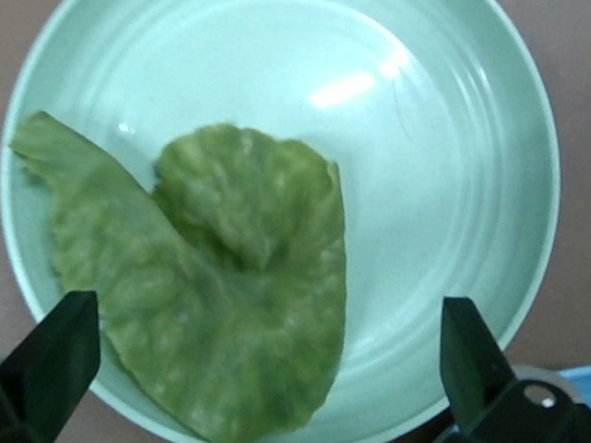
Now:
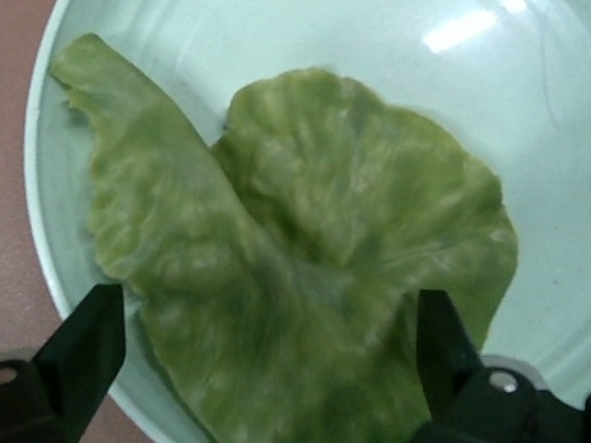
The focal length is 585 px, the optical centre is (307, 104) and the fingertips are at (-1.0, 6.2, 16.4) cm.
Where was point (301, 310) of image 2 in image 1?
[233, 308]
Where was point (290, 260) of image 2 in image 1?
[221, 271]
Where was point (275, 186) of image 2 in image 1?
[203, 217]
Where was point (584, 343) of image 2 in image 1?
[432, 317]
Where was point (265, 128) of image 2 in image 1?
[189, 172]
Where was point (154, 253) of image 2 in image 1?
[112, 280]
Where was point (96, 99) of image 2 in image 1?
[51, 165]
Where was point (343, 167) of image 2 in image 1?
[253, 195]
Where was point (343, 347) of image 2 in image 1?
[268, 331]
